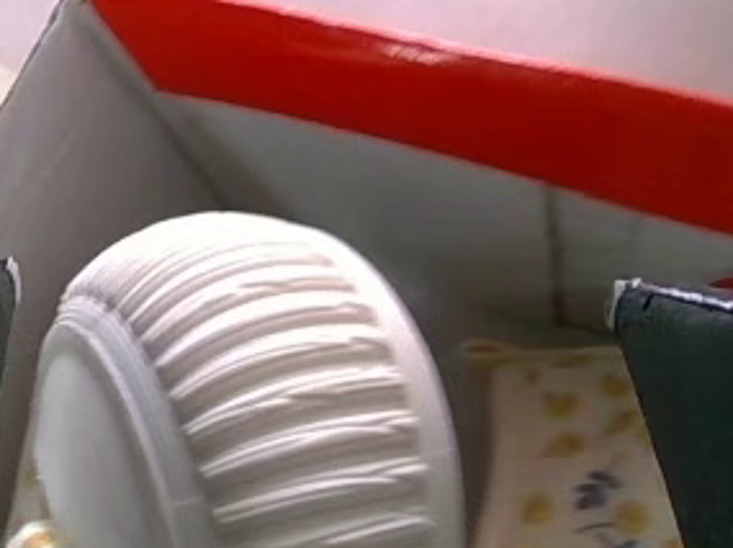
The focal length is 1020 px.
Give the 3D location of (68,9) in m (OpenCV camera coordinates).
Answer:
(-0.047, -0.042, 0.157)

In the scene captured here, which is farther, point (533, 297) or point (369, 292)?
point (533, 297)

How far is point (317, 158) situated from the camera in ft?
0.549

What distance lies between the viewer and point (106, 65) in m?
0.166

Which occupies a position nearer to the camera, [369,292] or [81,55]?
[369,292]

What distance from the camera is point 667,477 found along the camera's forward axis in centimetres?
10.1

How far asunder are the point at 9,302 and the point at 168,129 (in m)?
0.070

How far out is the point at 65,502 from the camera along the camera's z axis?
122 millimetres

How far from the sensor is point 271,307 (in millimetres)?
114

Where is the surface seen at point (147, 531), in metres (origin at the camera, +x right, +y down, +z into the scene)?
(-0.024, 0.028, 0.110)

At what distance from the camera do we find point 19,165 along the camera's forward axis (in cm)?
16.1

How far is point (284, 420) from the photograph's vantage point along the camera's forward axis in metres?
0.108

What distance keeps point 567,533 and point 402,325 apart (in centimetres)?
6.8

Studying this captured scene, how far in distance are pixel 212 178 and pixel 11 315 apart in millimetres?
72

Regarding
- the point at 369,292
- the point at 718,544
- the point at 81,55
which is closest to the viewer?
the point at 718,544

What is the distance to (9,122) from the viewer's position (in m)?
0.157

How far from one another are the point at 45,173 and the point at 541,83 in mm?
83

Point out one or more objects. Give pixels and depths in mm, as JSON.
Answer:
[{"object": "ribbed sole", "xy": [258, 433], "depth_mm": 107}]
